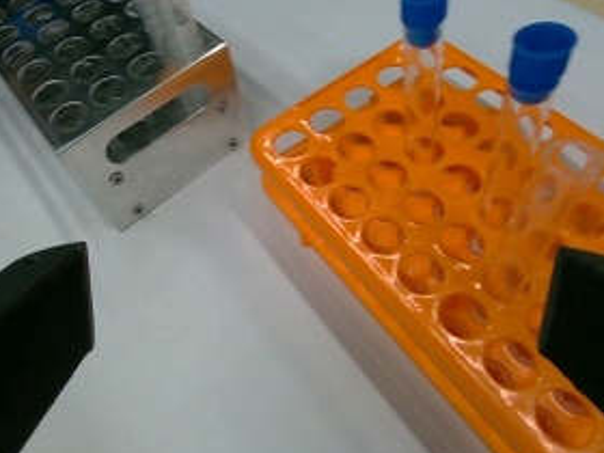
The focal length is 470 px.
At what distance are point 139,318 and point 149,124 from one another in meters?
0.106

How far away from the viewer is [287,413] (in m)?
0.215

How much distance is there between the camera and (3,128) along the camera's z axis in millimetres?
328

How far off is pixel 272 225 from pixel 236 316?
0.183 ft

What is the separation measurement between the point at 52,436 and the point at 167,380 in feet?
0.198

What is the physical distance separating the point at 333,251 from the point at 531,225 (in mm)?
82

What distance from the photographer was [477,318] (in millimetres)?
184

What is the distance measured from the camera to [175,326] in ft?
0.789

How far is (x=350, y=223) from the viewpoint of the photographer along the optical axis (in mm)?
206

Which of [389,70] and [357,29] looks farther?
[357,29]

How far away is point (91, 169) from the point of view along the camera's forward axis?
0.229 meters

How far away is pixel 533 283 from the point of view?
18.7 centimetres

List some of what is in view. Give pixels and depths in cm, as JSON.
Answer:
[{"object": "orange rack", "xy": [415, 246], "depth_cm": 19.8}]

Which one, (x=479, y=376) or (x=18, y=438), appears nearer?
(x=18, y=438)

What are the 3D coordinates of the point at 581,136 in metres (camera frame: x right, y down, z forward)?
(0.125, -0.040, 0.219)

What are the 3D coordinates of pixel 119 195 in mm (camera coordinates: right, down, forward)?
(-101, -17, 253)

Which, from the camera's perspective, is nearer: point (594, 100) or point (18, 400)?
point (18, 400)

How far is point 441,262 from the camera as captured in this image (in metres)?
0.194
